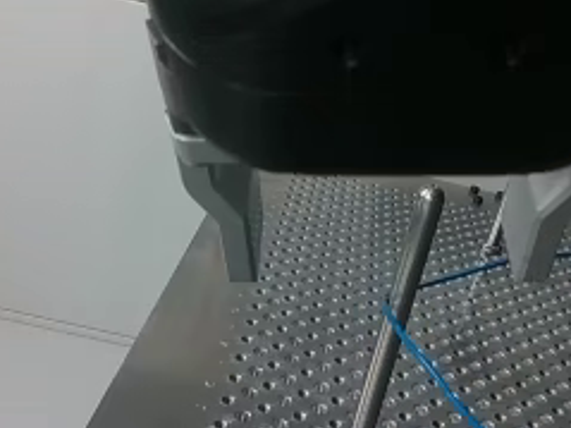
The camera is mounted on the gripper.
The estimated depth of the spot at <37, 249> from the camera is 1.44 metres.
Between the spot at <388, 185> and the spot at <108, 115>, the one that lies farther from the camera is the spot at <108, 115>.
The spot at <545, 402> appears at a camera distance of 0.45 metres.
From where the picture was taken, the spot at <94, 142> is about 1.33 metres away.
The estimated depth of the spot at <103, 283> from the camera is 1.46 metres.
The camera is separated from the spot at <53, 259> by 1.45 metres.
